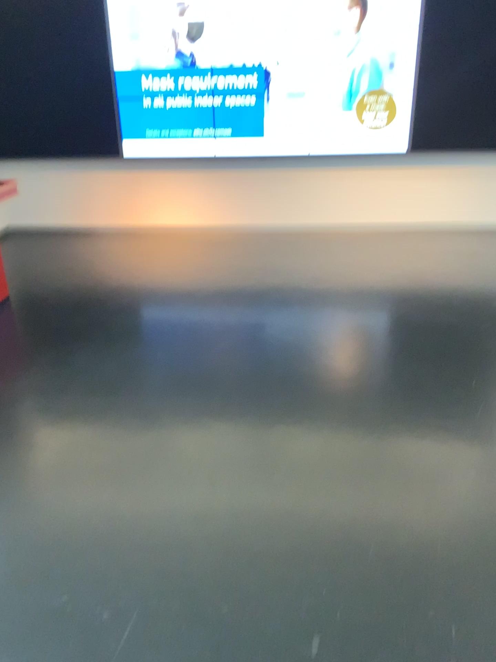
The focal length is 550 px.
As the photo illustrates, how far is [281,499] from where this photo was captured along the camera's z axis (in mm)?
2309

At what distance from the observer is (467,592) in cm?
188

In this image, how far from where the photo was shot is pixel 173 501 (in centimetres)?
231

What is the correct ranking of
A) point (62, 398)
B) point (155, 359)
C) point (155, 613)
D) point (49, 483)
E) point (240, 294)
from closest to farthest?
point (155, 613)
point (49, 483)
point (62, 398)
point (155, 359)
point (240, 294)

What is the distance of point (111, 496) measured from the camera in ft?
7.68

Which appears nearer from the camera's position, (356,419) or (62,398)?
(356,419)

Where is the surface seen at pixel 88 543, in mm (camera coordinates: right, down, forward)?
(-611, 841, 2109)

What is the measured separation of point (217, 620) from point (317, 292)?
3.15 meters

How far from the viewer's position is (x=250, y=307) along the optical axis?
4223mm

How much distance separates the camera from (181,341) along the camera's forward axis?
369 cm

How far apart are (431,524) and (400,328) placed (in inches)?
73.6

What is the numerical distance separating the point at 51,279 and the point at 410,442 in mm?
3492

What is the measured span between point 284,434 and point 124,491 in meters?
0.82

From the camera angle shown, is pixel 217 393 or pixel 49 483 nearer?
pixel 49 483

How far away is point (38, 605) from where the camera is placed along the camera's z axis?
6.13 ft

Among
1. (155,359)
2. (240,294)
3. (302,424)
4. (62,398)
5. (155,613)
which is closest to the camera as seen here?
(155,613)

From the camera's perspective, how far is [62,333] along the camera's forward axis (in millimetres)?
3828

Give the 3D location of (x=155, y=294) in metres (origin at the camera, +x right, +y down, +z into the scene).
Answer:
(-0.76, -0.24, 4.57)

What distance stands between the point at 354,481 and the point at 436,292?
2.53 meters

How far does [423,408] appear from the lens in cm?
293

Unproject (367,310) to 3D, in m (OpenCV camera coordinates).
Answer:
(0.91, -0.10, 4.17)

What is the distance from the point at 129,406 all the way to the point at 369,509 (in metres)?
1.39

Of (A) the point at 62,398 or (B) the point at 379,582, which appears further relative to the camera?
(A) the point at 62,398
